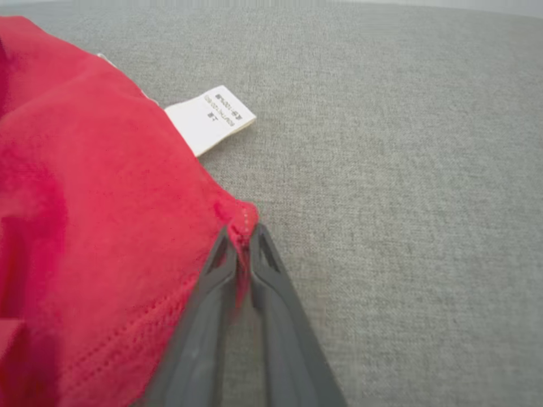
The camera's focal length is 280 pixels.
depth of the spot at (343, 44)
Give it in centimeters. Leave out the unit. 19.4
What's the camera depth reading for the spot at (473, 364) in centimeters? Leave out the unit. 8.6
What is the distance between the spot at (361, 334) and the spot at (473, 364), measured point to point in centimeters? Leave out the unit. 3.6
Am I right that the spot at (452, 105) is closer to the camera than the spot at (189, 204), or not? no
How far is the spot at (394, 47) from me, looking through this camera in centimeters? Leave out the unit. 19.6
